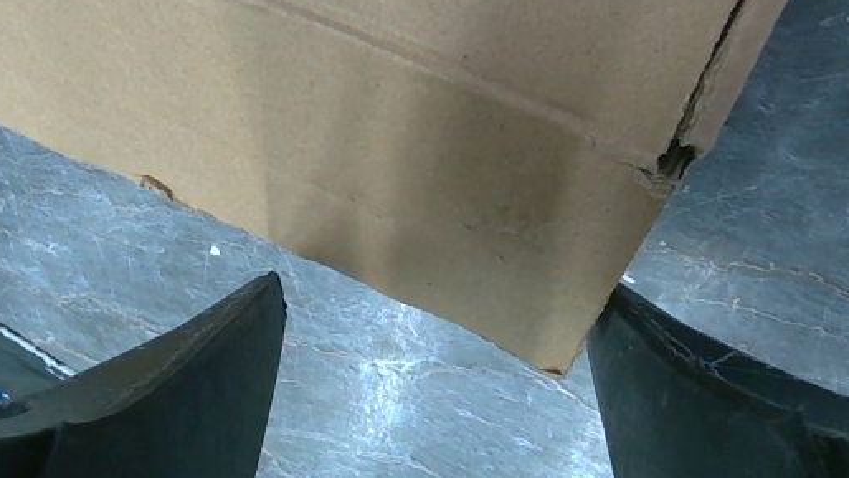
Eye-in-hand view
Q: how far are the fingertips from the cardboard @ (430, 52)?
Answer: Looks like 67 mm.
